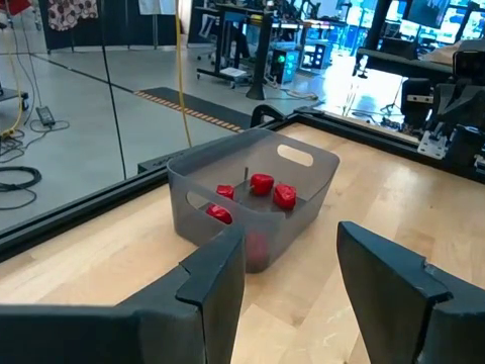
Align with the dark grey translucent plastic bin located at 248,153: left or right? Left
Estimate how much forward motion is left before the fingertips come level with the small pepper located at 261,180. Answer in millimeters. 334 mm
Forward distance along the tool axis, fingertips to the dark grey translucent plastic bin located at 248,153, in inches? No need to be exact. 15 in
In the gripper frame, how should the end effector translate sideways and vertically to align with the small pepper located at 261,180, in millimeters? Left by 10 mm, then down by 94 mm
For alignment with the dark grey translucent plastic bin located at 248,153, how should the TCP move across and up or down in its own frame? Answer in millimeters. Left by 30 mm, then down by 64 mm
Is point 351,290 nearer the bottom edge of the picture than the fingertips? Yes
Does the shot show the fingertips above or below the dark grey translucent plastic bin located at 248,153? Below
